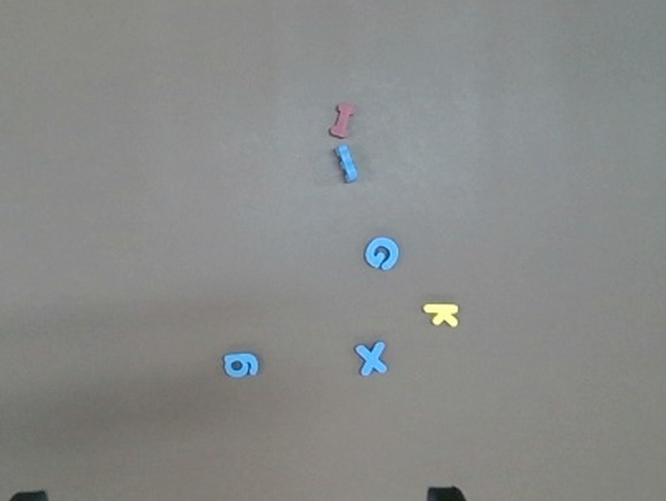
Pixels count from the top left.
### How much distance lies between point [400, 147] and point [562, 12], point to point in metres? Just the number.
0.203

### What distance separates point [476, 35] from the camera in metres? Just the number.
0.635

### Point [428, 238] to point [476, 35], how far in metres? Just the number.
0.202

